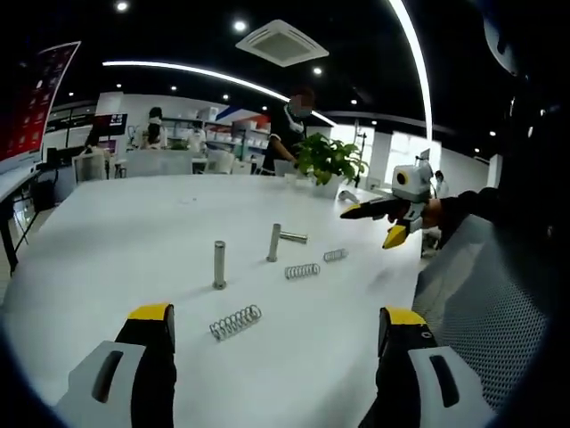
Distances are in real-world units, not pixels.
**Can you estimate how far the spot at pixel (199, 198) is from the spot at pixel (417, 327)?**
620 mm.

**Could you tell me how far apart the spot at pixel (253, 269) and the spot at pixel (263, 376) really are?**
159 mm.

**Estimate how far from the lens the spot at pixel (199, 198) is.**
569 mm.

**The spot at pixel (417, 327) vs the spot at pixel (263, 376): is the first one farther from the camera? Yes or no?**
No.

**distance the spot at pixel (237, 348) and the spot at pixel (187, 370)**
50 mm.

